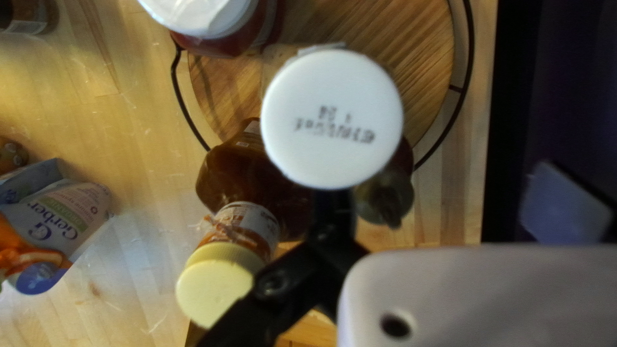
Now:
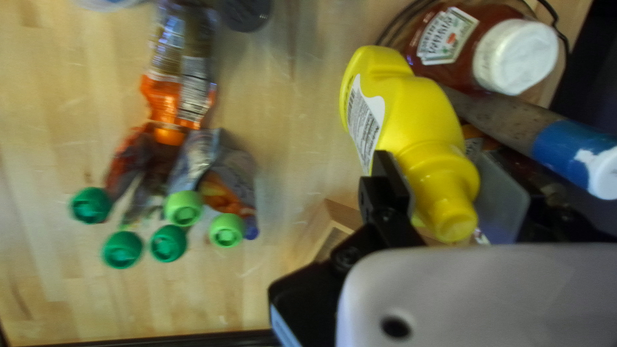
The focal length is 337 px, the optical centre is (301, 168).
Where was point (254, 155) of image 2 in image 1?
[110, 186]
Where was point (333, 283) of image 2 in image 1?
on the gripper
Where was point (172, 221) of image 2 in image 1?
out of view
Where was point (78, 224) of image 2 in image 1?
out of view
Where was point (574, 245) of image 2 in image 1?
on the gripper
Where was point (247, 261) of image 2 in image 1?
[147, 313]
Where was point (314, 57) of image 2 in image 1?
[135, 57]
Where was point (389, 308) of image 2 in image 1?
on the gripper
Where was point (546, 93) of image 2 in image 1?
[481, 42]
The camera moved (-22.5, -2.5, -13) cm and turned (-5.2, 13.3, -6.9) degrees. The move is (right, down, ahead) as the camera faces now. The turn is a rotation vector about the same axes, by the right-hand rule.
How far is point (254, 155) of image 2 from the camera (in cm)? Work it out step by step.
Same point in image 1: (110, 186)
Lens distortion: small
Without the rotation = (110, 186) rotated by (5.2, -13.3, 6.9) degrees = (-11, 123)
Shift in x = -11 - 254 = -265 px
Pixels from centre = -11 - 301 = -312 px
Depth = (focal length × move right - pixels from centre × move ahead) / shift = (337 × (-22.5) - (-312) × (-13)) / (-265) = (-7582.5 - 4056) / (-265) = -11638.5 / (-265) = 43.9 cm
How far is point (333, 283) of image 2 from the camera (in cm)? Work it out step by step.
Same point in image 1: it moves with the camera, so can't triangulate
Depth by eye ≈ 10.4 cm
